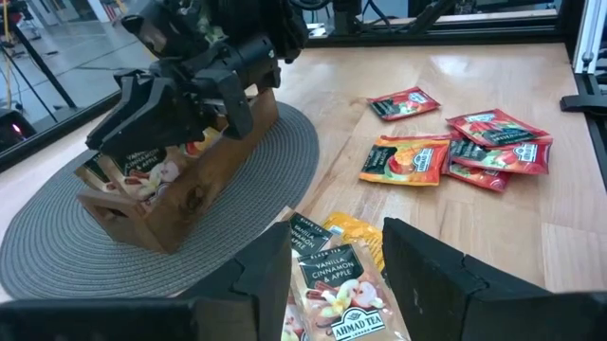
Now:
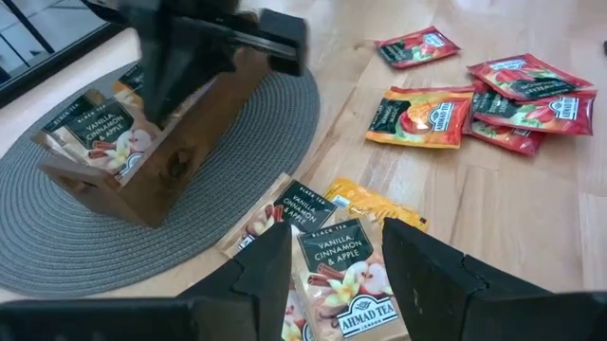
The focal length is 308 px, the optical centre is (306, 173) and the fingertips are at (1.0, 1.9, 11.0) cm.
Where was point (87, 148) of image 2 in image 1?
[125, 175]
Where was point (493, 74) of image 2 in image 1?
[467, 125]
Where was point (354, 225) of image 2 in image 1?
[347, 249]
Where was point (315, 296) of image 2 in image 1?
[312, 308]
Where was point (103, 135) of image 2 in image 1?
[140, 165]
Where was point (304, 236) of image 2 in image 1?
[304, 258]
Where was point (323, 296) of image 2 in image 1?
[319, 308]
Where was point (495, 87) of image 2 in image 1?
[469, 136]
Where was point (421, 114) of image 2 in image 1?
[406, 157]
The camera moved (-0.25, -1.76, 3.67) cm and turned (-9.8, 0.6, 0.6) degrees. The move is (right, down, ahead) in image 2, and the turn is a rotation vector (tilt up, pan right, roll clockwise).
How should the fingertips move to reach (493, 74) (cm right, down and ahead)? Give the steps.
Same point in image 1: (467, 125)
Lens distortion: small
Without the rotation = (467, 125) rotated by (9.8, -0.6, -0.6) degrees = (469, 68)
Shift in x = 469 - 493 = -24 px
Pixels from centre = 469 - 306 = 163 px
Depth = (focal length * move right - pixels from centre * move ahead) / shift = (308 * (-0.25) - 163 * 3.67) / (-24) = (-77 - 598.21) / (-24) = -675.21 / (-24) = 28.1 cm
Right of the camera ~ 17.3 cm
Down from the camera ~ -9.2 cm
From the fingertips = (right, down, depth) - fingertips = (17.3, -9.2, 28.1) - (1.0, 1.9, 11.0) = (16.3, -11.1, 17.1) cm
Between the fingers? no
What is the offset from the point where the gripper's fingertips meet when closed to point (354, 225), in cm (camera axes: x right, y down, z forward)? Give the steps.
Same point in image 1: (347, 249)
Lens distortion: small
Without the rotation = (347, 249) rotated by (9.8, -0.6, -0.6) degrees = (343, 194)
Shift in y = 194 - 225 = -31 px
Pixels from centre = 194 - 173 = 21 px
Depth = (focal length * move down - pixels from centre * move ahead) / shift = (308 * (-1.76) - 21 * 3.67) / (-31) = (-542.08 - 77.07) / (-31) = -619.15 / (-31) = 20.0 cm
Right of the camera = (x - centre x) * depth / focal length = (354 - 306) * 20.0 / 308 = 3.1 cm
Down from the camera = (y - centre y) * depth / focal length = (225 - 173) * 20.0 / 308 = 3.4 cm
From the fingertips = (right, down, depth) - fingertips = (3.1, 3.4, 20.0) - (1.0, 1.9, 11.0) = (2.1, 1.5, 9.0) cm
Between the fingers? no
